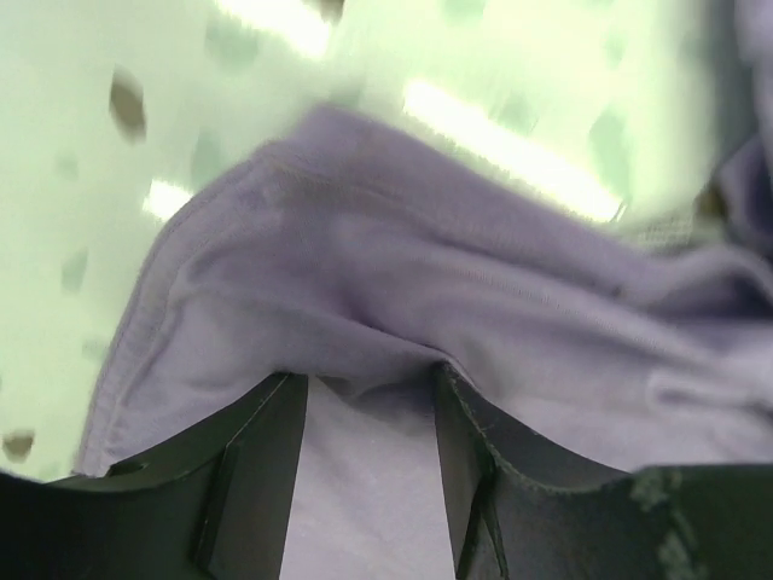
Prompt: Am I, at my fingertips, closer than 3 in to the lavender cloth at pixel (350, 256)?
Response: Yes.

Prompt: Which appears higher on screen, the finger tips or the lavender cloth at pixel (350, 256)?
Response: The lavender cloth at pixel (350, 256).

